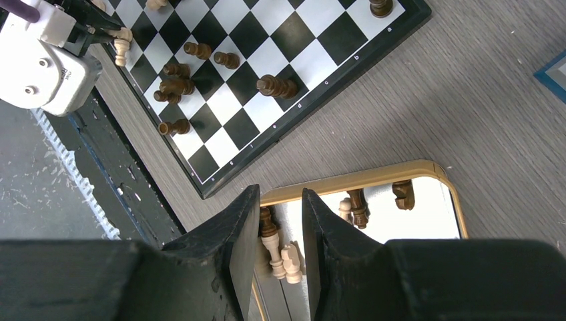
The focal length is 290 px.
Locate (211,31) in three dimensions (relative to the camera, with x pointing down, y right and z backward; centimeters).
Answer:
(-12.9, -7.3, -28.7)

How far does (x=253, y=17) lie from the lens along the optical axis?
268 mm

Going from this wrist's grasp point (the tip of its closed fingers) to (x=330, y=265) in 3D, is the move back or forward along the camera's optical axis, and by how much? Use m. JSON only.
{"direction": "back", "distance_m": 0.090}

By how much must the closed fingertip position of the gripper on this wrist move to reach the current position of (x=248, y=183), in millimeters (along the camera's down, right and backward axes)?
(8, -37, -171)

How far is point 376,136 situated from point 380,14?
0.099 meters

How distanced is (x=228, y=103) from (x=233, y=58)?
1.73 inches

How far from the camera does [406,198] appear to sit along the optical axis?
9.38 inches

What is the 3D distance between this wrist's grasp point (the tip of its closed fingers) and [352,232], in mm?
67

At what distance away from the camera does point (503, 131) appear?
222mm

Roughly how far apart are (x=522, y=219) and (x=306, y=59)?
0.722 ft

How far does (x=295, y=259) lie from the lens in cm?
29.6

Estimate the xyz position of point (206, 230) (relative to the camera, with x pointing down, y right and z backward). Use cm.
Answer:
(2.1, -2.4, -8.9)

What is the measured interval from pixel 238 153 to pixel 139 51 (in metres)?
0.169

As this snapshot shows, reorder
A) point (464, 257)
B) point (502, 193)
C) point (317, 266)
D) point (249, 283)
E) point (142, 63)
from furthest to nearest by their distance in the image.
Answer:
point (142, 63) > point (502, 193) > point (249, 283) > point (317, 266) > point (464, 257)

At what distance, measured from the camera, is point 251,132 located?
28.9 cm

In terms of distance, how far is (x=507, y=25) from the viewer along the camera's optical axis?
211 millimetres

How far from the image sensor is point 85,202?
43.2cm

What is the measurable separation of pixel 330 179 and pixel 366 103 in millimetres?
76

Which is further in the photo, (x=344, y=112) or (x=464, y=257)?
(x=344, y=112)

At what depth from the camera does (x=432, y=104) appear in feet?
0.780

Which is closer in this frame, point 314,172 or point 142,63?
point 314,172

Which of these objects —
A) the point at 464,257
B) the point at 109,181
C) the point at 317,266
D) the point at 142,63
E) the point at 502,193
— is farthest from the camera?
the point at 109,181

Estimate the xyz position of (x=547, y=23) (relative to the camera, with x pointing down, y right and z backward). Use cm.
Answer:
(-9.7, 18.5, -20.2)

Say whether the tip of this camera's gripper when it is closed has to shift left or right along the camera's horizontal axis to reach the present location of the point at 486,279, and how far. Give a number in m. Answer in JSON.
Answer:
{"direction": "right", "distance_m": 0.025}

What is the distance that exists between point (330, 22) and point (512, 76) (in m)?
0.146

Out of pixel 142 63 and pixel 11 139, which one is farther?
pixel 11 139

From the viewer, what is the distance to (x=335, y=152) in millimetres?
276
